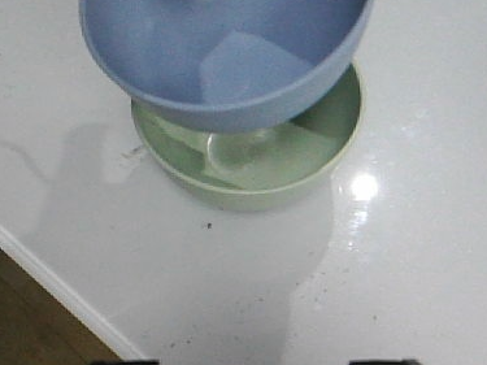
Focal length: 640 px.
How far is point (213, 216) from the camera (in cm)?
39.5
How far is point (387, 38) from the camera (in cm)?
46.1
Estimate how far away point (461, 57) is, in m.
0.451
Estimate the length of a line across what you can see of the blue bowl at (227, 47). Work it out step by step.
Real size ≈ 12.4 cm
Edge pixels: (85, 36), (360, 36)
Size in the image = 360 - 85 = 275 px
